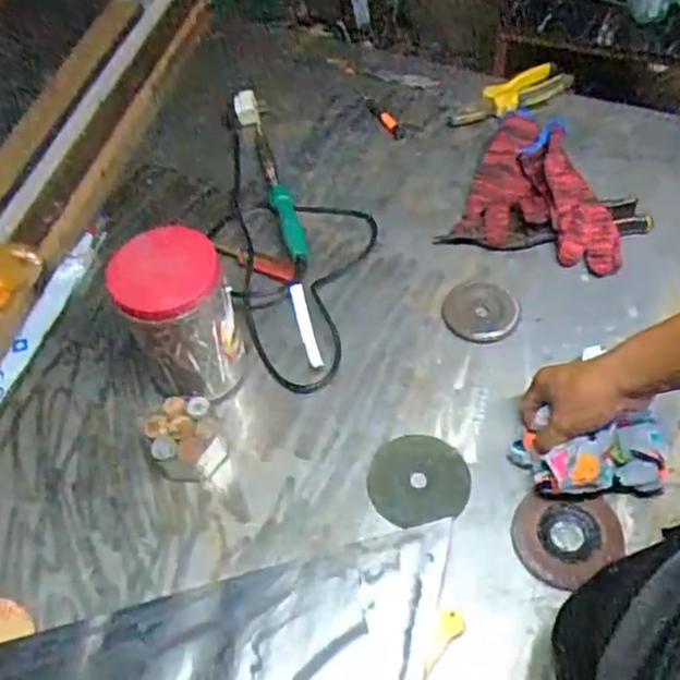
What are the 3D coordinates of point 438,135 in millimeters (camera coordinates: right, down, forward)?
(137, -284, 1008)

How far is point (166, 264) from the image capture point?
0.664m

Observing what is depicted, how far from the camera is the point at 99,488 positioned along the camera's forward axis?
727 millimetres

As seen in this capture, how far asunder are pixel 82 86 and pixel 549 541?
89.0 centimetres

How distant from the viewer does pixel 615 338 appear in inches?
31.58

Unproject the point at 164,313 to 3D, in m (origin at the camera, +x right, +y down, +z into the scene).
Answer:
(-0.155, -0.024, 0.639)

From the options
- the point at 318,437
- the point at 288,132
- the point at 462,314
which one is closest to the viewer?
the point at 318,437

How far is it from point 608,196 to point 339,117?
15.41 inches

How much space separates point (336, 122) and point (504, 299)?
0.387 m

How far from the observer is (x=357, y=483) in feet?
2.340

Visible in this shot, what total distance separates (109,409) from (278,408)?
7.15 inches

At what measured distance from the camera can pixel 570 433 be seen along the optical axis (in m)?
0.640

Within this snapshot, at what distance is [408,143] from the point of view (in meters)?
1.007

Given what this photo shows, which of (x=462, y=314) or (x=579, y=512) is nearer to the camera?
(x=579, y=512)

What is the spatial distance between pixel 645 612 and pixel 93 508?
19.92 inches

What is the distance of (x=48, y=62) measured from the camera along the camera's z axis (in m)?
1.037

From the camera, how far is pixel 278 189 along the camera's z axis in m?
0.914

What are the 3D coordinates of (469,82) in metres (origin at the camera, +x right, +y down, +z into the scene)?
(0.187, -0.373, 1.049)

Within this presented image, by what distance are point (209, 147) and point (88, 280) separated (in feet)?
0.857

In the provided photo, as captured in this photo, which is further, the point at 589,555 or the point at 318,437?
the point at 318,437

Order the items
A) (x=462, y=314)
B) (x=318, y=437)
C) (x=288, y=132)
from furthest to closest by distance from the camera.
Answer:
(x=288, y=132), (x=462, y=314), (x=318, y=437)

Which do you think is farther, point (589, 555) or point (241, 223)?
point (241, 223)

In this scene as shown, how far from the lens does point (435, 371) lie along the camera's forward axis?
77.4cm
